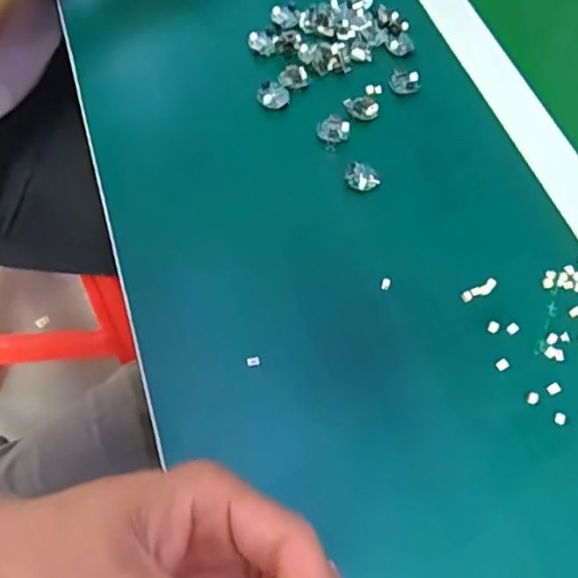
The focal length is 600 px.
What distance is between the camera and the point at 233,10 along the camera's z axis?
0.508 meters

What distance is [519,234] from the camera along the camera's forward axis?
1.324 feet

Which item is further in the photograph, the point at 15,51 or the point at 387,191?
the point at 15,51

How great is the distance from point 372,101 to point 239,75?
105mm

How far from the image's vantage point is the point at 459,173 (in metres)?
0.420

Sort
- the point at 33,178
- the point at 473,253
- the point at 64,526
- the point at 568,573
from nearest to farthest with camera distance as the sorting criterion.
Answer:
the point at 64,526
the point at 568,573
the point at 473,253
the point at 33,178

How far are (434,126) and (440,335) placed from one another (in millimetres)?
165

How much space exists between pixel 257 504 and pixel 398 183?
0.889ft

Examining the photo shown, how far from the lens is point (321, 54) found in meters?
0.467

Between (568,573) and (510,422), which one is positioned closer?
(568,573)

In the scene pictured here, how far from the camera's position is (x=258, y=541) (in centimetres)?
20.0

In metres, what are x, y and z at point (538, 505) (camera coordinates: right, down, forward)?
(0.136, 0.118, 0.326)

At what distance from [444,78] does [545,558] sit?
34.3cm

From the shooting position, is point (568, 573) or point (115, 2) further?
point (115, 2)

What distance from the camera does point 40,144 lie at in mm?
592

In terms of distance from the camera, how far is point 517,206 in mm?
412

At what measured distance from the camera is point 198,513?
0.208 metres

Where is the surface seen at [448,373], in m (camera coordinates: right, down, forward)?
(0.096, 0.051, 0.359)

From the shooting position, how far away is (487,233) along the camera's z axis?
1.315 ft

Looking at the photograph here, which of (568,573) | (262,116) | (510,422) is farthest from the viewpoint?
(262,116)

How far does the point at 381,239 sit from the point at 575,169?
0.688ft

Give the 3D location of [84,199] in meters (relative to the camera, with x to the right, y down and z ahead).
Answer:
(-0.206, -0.090, 0.603)

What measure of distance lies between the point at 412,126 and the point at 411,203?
0.071 metres
